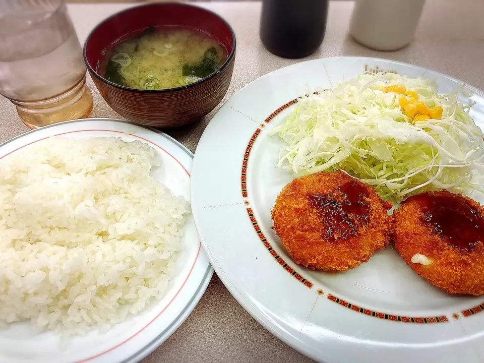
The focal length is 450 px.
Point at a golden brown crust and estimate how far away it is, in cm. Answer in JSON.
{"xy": [312, 226], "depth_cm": 28.1}
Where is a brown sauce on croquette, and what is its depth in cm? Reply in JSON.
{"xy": [342, 209], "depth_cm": 29.1}
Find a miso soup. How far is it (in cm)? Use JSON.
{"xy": [164, 59], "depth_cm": 37.3}
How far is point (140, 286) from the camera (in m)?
0.27
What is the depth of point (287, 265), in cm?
27.8
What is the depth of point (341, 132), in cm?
33.3
